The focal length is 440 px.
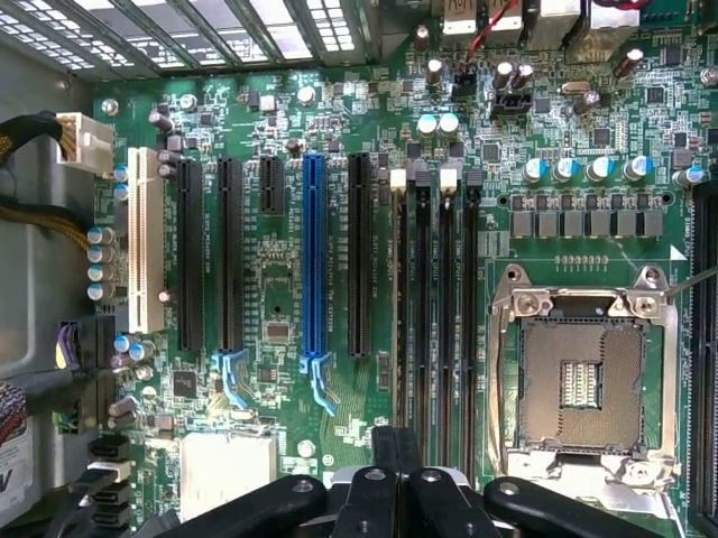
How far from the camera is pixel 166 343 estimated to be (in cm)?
21.7

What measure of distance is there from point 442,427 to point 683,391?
0.10 metres

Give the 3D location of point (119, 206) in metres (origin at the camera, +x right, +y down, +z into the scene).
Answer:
(-0.117, -0.033, 0.215)

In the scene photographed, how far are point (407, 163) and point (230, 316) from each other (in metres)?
0.11

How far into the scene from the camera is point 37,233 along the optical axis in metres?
0.20

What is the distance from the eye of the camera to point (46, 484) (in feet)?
0.68

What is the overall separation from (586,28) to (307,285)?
0.15m

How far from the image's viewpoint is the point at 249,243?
0.21m

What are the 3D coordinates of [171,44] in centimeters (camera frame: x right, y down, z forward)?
(-7.9, -9.8, 18.5)

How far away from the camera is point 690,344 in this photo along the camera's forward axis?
0.601 ft

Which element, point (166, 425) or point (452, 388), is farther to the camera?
point (166, 425)

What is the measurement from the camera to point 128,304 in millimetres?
218

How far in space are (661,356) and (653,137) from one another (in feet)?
0.30

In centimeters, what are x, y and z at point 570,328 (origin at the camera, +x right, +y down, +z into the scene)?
(9.1, 2.4, 18.9)

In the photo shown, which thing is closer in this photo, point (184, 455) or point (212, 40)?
point (212, 40)

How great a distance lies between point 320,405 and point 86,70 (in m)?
0.19

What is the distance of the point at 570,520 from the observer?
8.3cm

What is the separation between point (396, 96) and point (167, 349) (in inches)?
6.42

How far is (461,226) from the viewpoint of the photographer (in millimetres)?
195

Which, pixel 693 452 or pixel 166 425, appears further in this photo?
pixel 166 425

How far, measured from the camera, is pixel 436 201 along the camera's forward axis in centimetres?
19.6
